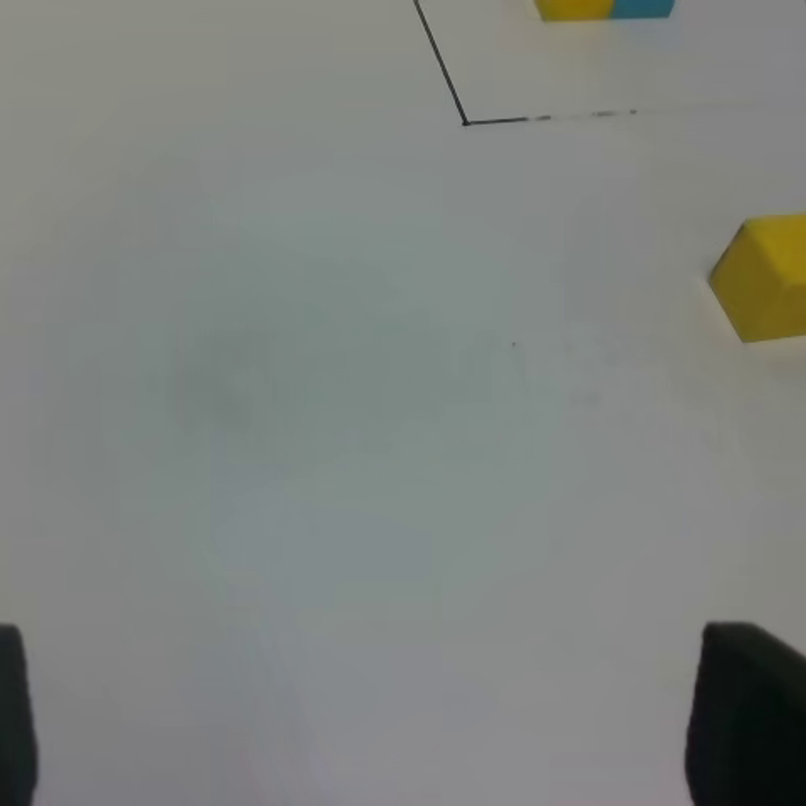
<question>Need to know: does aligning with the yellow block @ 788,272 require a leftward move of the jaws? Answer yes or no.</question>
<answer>No</answer>
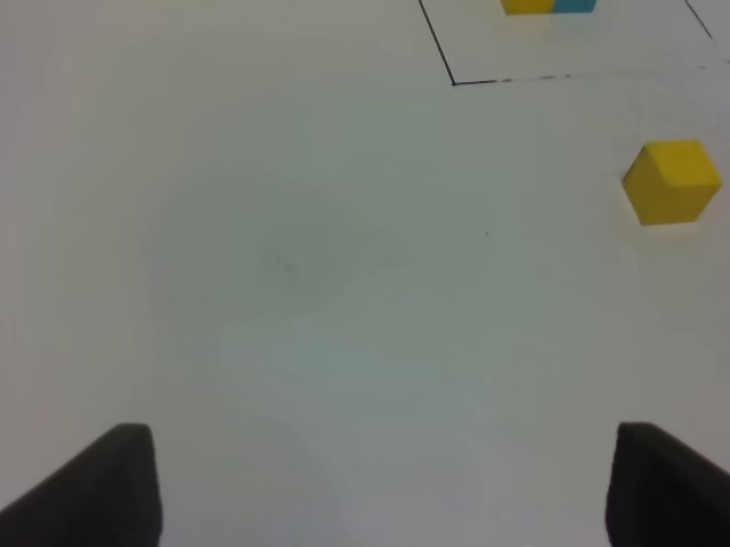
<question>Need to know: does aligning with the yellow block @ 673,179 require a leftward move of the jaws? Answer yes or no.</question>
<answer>No</answer>
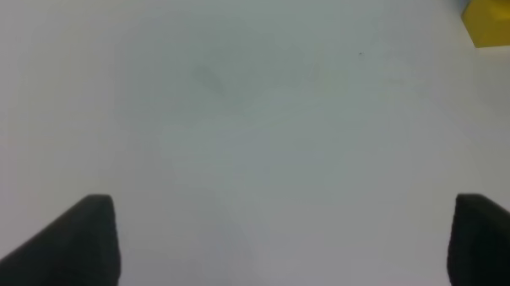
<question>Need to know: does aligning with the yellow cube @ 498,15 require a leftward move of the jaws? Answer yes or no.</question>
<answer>No</answer>
